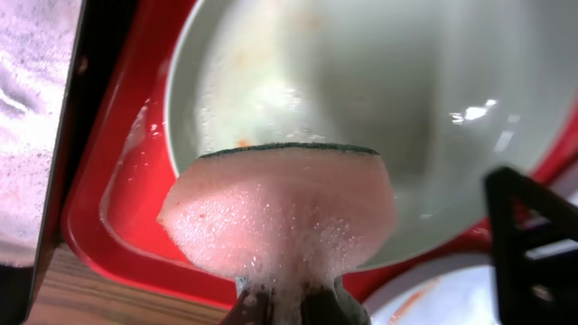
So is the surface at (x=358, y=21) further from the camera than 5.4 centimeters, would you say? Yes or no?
Yes.
